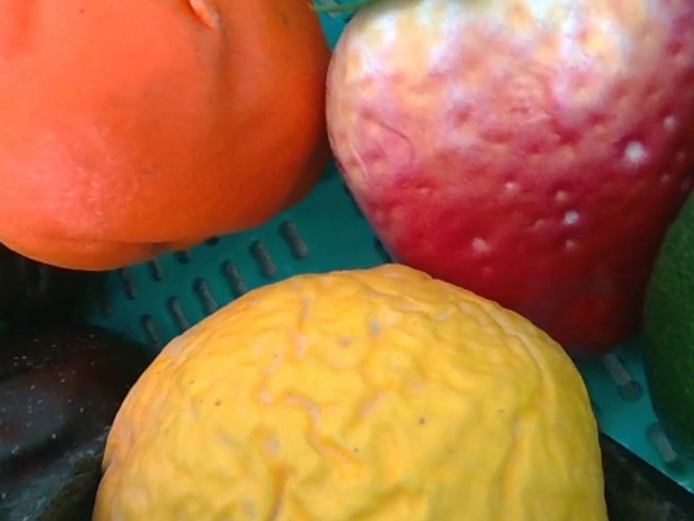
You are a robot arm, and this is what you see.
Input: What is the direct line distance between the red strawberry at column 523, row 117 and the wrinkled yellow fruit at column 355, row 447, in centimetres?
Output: Approximately 4.6cm.
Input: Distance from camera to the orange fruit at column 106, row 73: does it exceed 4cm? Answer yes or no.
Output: Yes.
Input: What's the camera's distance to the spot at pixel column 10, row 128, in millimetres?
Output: Approximately 80mm.
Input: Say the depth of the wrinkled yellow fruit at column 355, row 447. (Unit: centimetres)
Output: Approximately 6.2cm.
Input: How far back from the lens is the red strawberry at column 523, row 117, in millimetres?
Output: Approximately 75mm.
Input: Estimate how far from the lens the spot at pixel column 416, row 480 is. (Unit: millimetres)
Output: Approximately 60mm.
